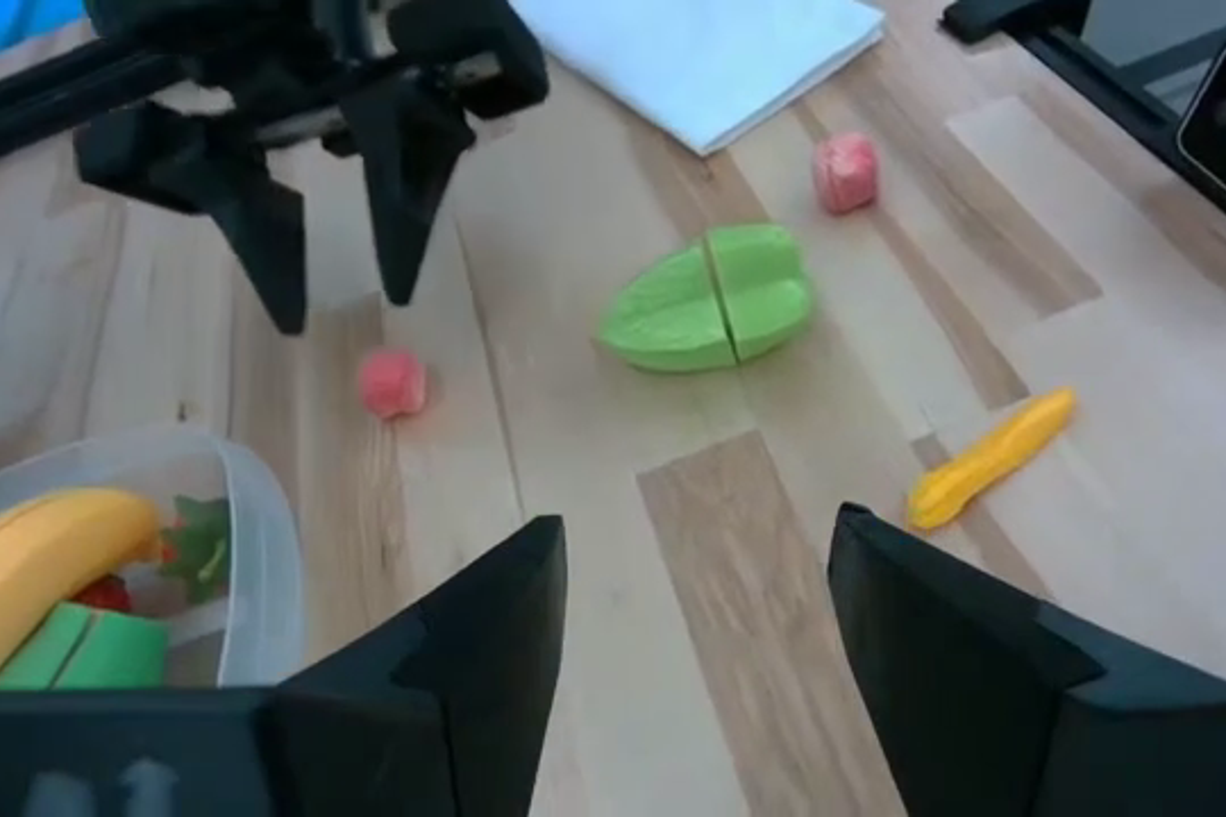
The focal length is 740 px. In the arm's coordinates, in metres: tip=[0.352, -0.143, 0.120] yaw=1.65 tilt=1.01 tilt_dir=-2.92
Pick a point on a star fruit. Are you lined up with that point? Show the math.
Star fruit: at (709, 300)
Going straight down, the gripper lands at: (759, 744)
Offset right in the picture ≈ 0.000 m
Offset up in the picture ≈ 0.131 m
Picture right, in the arm's axes = (cos(yaw), sin(yaw)) = (cos(1.65), sin(1.65)) = (-0.079, 0.997)
Picture up, in the arm's axes = (-sin(yaw), cos(yaw)) = (-0.997, -0.079)
Move = offset right × picture right + offset up × picture up = 0.000 × (-0.079, 0.997) + 0.131 × (-0.997, -0.079) = (-0.131, -0.010) m
Goal = tip + move = (0.352, -0.143) + (-0.131, -0.010) = (0.221, -0.153) m
Distance to move = √((-0.131)² + (-0.010)²) = 0.131 m
Lined up (within 0.02 m)? 0.131 ≥ 0.02, so no
